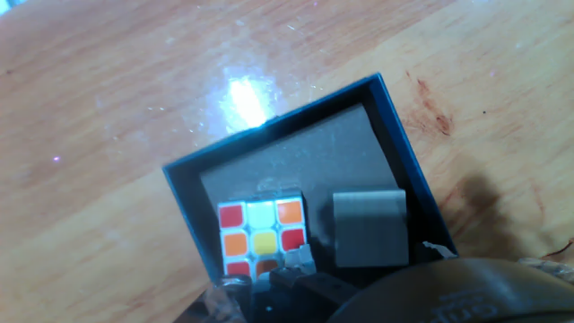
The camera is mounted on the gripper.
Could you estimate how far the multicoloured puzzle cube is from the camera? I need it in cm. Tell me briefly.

Roughly 25.1 centimeters from the viewpoint.

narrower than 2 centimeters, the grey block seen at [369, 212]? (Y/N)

N

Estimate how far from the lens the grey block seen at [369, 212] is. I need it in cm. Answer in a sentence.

I'd estimate 25.9 centimeters.

